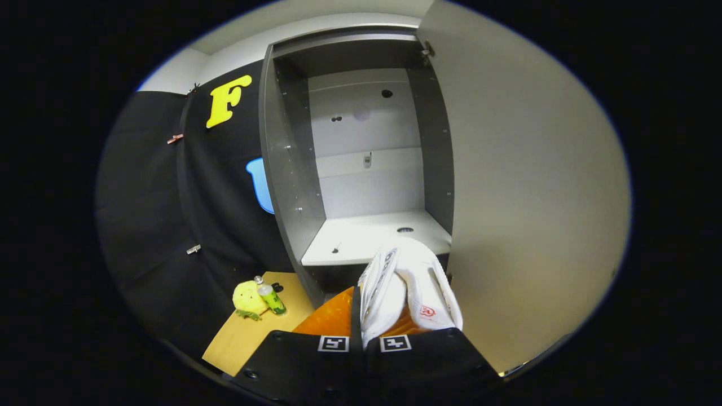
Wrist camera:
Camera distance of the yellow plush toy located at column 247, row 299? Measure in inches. About 18.6 inches.
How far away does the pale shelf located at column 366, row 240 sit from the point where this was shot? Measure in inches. Roughly 17.1 inches from the viewpoint.
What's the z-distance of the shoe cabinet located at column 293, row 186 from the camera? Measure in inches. The camera is 14.2 inches from the shoe cabinet located at column 293, row 186.
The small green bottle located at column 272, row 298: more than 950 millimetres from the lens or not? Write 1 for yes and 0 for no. 0
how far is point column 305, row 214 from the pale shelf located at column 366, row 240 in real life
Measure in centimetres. About 16.2 centimetres, straight-line.
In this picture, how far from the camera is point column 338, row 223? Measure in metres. That's 0.576 metres.
